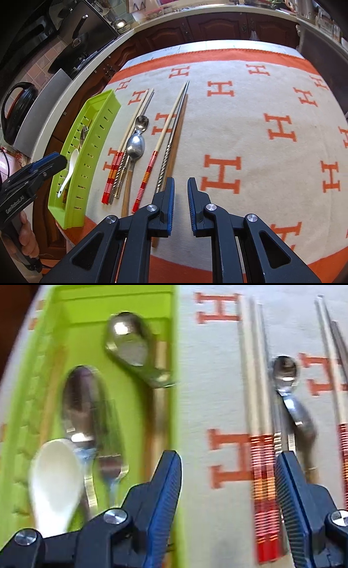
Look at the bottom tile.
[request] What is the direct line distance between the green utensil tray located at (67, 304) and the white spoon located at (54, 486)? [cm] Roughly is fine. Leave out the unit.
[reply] 16
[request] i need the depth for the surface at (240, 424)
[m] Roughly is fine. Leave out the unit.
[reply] 0.23
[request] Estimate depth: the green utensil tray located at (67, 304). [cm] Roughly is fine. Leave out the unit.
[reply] 26
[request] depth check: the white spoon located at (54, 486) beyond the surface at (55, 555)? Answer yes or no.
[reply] Yes
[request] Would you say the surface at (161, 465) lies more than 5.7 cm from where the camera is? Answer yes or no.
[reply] Yes
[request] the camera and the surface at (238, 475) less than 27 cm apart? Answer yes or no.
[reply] Yes
